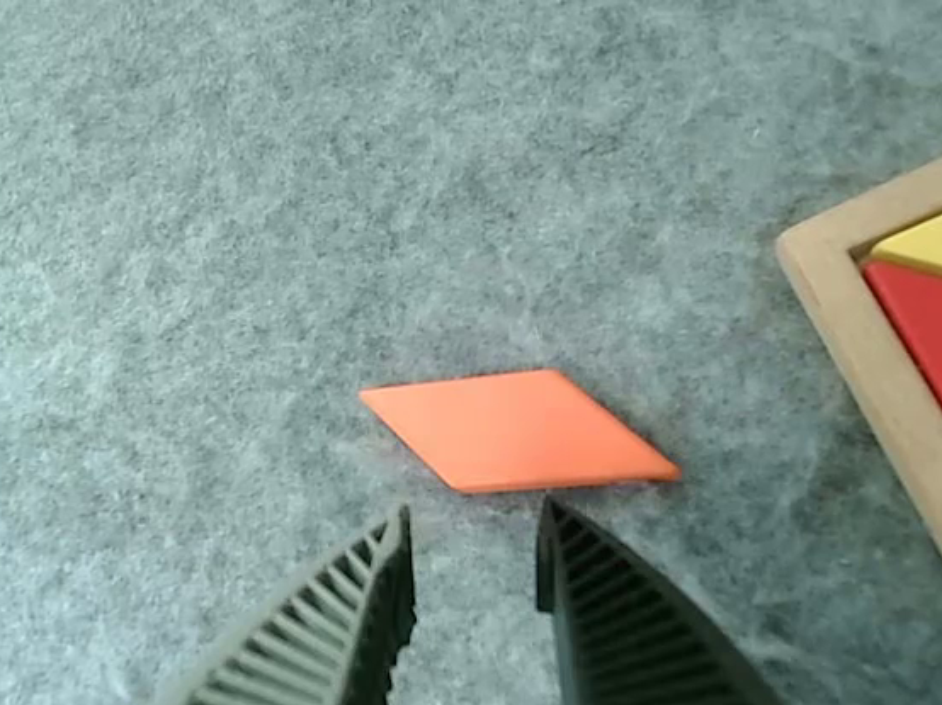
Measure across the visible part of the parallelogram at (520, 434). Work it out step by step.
Physical span ≈ 2.5 cm
Opposite edges: (516, 372), (524, 489)
Apparent span = sqrt((524 - 516)^2 + (489 - 372)^2) = 117 px
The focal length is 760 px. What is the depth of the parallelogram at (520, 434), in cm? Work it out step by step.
Depth = focal length * physical span / apparent span = 760 * 2.5 / 117 = 16.2 cm
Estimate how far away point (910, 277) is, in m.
0.14
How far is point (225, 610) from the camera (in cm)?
17.9
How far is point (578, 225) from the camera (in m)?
0.17
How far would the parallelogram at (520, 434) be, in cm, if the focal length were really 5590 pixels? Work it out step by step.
Depth = focal length * physical span / apparent span = 5590 * 2.5 / 117 = 119.4 cm
